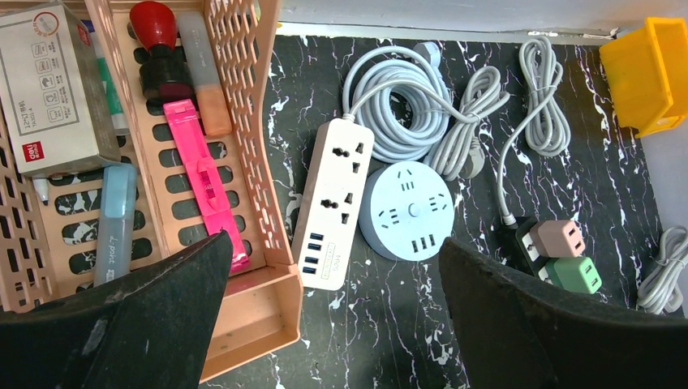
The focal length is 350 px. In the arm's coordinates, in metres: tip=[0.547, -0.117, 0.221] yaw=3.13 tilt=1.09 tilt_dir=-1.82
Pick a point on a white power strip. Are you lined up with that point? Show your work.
White power strip: at (342, 150)
Spot straight below the gripper: (247, 248)
Error right in the image ~ 0.077 m
Error up in the image ~ 0.091 m
Image right, in the arm's axes = (cos(yaw), sin(yaw)) = (cos(3.13), sin(3.13)) = (-1.000, 0.012)
Image up, in the arm's axes = (-sin(yaw), cos(yaw)) = (-0.012, -1.000)
Move = error right * image right + error up * image up = 0.077 * (-1.000, 0.012) + 0.091 * (-0.012, -1.000) = (-0.078, -0.090) m
Goal = tip + move = (0.547, -0.117) + (-0.078, -0.090) = (0.469, -0.207) m
Distance to move = sqrt((-0.078)**2 + (-0.090)**2) = 0.119 m
Lined up (within 0.02 m)? 0.119 >= 0.02, so no
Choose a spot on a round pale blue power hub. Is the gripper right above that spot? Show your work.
Round pale blue power hub: at (407, 206)
Spot straight below the gripper: (247, 248)
Error right in the image ~ 0.161 m
Error up in the image ~ 0.046 m
Image right, in the arm's axes = (cos(yaw), sin(yaw)) = (cos(3.13), sin(3.13)) = (-1.000, 0.012)
Image up, in the arm's axes = (-sin(yaw), cos(yaw)) = (-0.012, -1.000)
Move = error right * image right + error up * image up = 0.161 * (-1.000, 0.012) + 0.046 * (-0.012, -1.000) = (-0.162, -0.044) m
Goal = tip + move = (0.547, -0.117) + (-0.162, -0.044) = (0.385, -0.161) m
Distance to move = sqrt((-0.162)**2 + (-0.044)**2) = 0.168 m
Lined up (within 0.02 m)? 0.168 >= 0.02, so no
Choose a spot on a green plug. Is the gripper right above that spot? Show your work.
Green plug: at (574, 275)
Spot straight below the gripper: (247, 248)
Error right in the image ~ 0.370 m
Error up in the image ~ -0.031 m
Image right, in the arm's axes = (cos(yaw), sin(yaw)) = (cos(3.13), sin(3.13)) = (-1.000, 0.012)
Image up, in the arm's axes = (-sin(yaw), cos(yaw)) = (-0.012, -1.000)
Move = error right * image right + error up * image up = 0.370 * (-1.000, 0.012) + (-0.031) * (-0.012, -1.000) = (-0.370, 0.035) m
Goal = tip + move = (0.547, -0.117) + (-0.370, 0.035) = (0.177, -0.082) m
Distance to move = sqrt((-0.370)**2 + 0.035**2) = 0.372 m
Lined up (within 0.02 m)? 0.372 >= 0.02, so no
